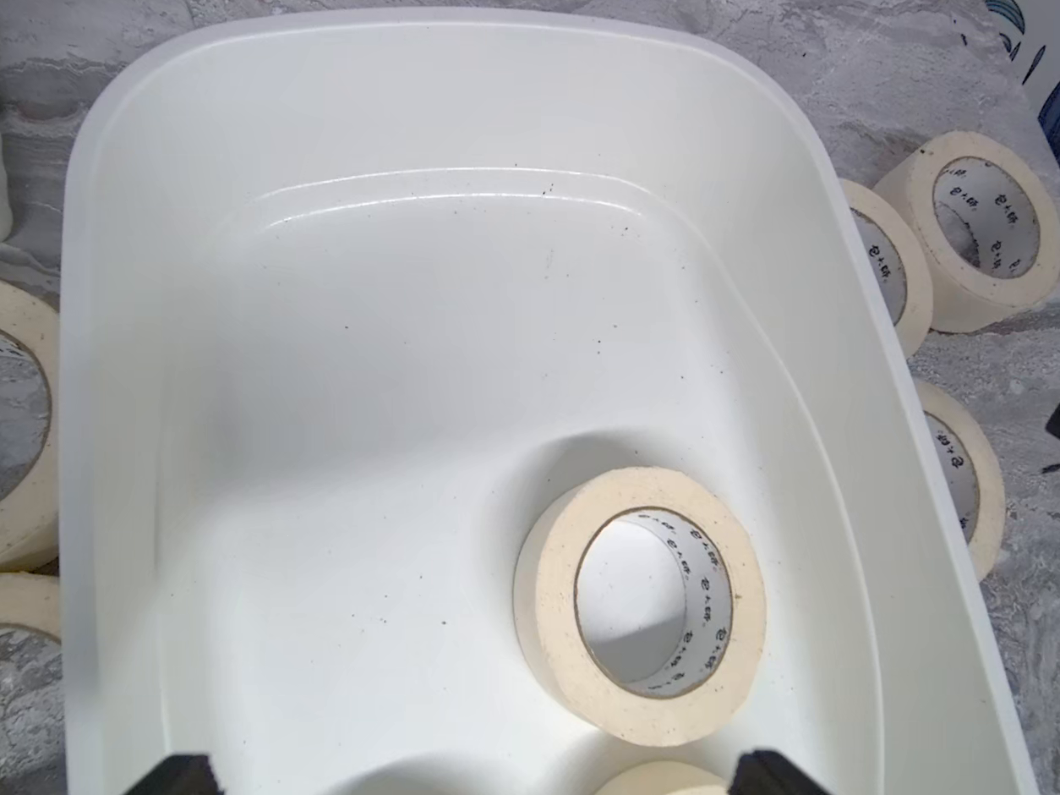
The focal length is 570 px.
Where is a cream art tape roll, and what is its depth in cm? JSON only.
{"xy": [974, 205], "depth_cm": 38.9}
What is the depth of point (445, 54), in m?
0.255
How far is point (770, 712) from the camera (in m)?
0.296
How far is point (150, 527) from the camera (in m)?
0.217
